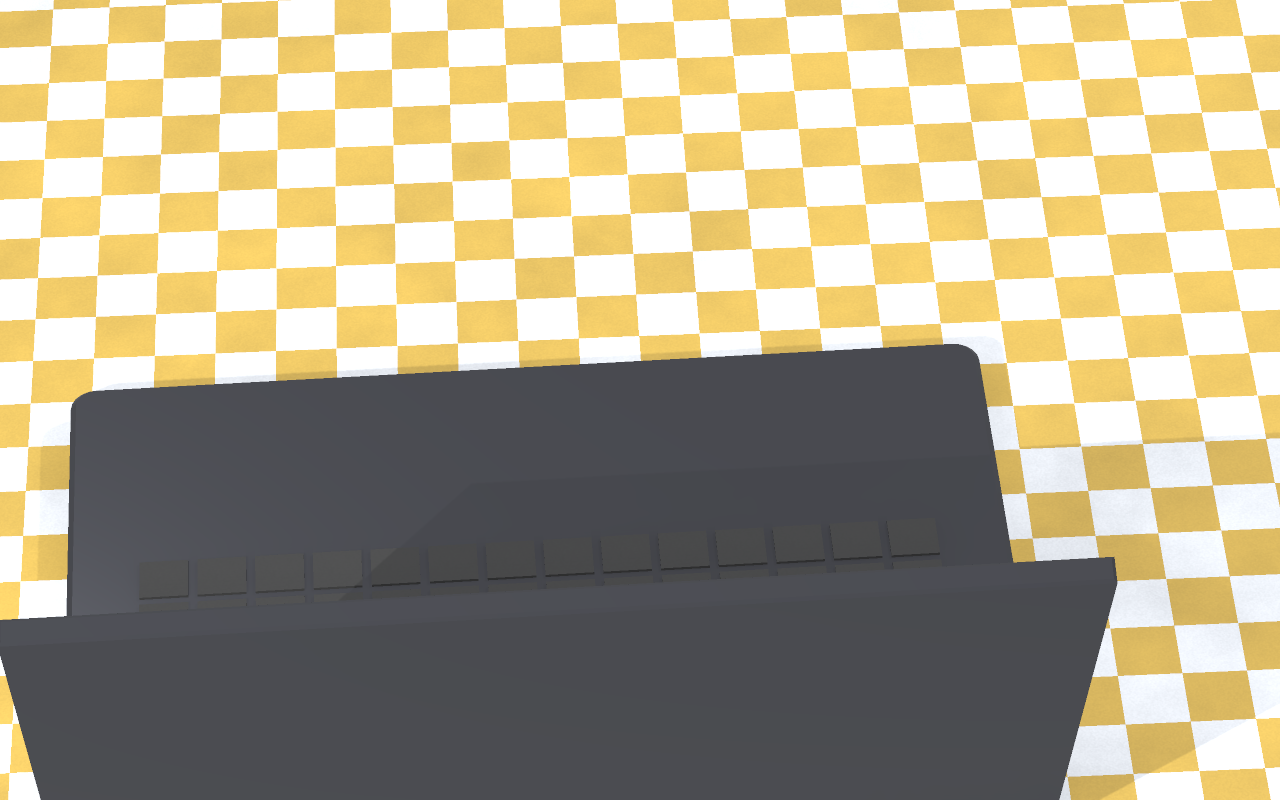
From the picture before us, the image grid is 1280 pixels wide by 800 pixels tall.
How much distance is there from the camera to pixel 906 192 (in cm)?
175.8

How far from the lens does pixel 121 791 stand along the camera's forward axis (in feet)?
4.797

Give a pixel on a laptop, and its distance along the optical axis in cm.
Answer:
[556, 659], 138.9 cm

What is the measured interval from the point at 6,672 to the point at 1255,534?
18.36 inches

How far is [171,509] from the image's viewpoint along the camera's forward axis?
1632mm

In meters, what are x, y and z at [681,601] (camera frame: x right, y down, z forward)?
(0.012, 0.056, 1.360)

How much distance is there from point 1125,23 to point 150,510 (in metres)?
0.431

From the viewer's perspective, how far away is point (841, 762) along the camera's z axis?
1.481 meters

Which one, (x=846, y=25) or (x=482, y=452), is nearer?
(x=482, y=452)

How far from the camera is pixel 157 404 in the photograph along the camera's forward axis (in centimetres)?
166.7

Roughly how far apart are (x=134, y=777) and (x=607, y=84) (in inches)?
17.30

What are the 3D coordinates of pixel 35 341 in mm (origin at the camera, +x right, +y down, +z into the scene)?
(-211, -20, 1707)

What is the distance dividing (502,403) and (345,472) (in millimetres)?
61

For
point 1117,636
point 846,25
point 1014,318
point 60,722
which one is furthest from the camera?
point 846,25

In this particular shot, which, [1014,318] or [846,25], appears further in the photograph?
[846,25]

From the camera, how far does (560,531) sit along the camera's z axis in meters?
1.623

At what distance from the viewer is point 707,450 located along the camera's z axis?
1.649 m

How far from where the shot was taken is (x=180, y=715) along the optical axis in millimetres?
1409
